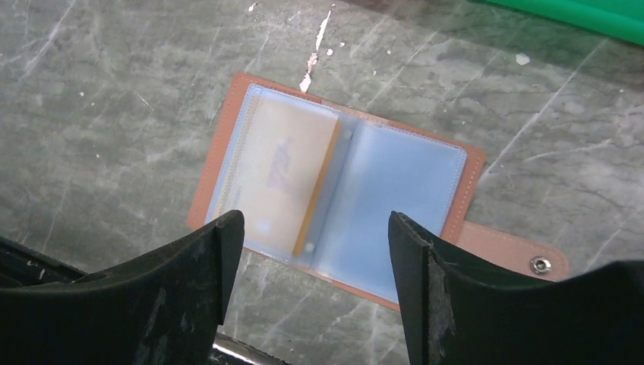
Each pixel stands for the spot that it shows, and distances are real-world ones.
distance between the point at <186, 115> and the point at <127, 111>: 4.3 cm
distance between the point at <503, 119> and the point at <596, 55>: 6.0 cm
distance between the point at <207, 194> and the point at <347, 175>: 9.3 cm
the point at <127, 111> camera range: 22.3 cm
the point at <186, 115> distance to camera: 21.7 cm
